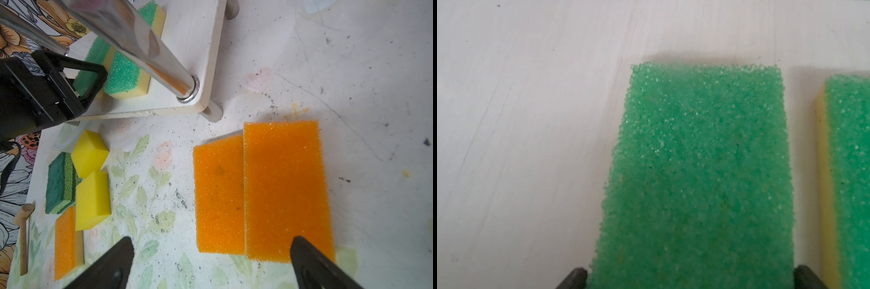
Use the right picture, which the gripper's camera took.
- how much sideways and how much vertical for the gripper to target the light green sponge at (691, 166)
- 0.1 centimetres right / 2.5 centimetres up
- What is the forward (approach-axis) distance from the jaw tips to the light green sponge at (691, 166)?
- 3.0 centimetres
